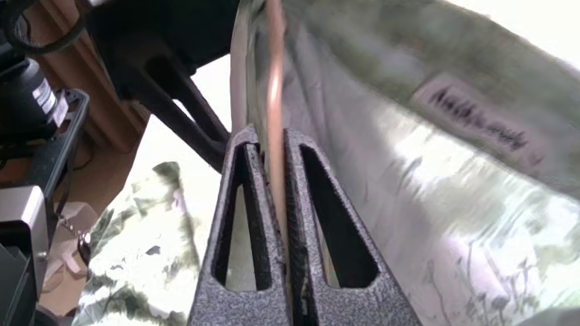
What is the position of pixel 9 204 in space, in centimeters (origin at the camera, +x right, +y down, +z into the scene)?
(-33.5, 5.0, 54.0)

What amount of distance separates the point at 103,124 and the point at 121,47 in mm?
1608

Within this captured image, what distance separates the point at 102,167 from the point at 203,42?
66.71 inches

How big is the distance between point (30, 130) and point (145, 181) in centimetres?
24.1

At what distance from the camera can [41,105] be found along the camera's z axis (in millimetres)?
640

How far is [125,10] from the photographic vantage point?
0.593ft

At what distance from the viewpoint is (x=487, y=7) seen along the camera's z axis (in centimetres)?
55.3

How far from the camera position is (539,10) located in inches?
19.59

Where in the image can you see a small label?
(473, 120)

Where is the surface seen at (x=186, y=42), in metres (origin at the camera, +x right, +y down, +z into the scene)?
(-0.045, -0.052, 0.201)

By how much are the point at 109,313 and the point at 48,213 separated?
223 millimetres

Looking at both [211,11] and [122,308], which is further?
[122,308]

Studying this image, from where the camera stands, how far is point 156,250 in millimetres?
453

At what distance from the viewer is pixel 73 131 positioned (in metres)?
0.655

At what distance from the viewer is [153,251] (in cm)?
45.3

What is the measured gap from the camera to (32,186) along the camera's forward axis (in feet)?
1.836

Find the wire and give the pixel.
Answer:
(272, 75)

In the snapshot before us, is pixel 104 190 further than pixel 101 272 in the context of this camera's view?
Yes
